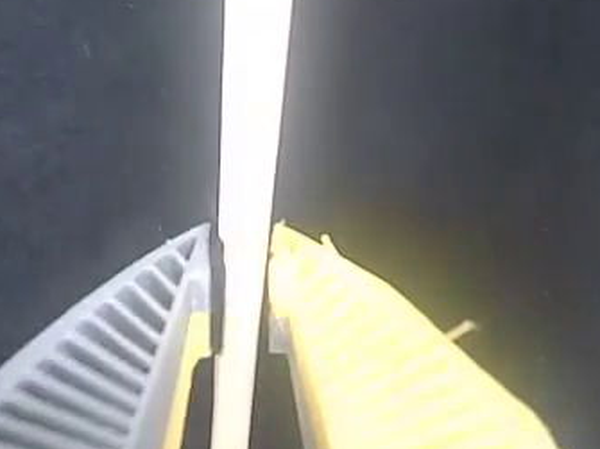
the spot at column 416, row 59 to the spot at column 597, row 18 dist (meters): 0.038
the spot at column 511, row 211 depth (from camera) (meters): 0.168
the spot at column 18, row 70 depth estimate (meters): 0.136
the spot at column 568, row 424 camera distance (meters): 0.190
the spot at column 416, row 59 camera distance (meters): 0.151
greater camera distance (the spot at column 36, row 145, the spot at column 475, row 233): spot at column 475, row 233
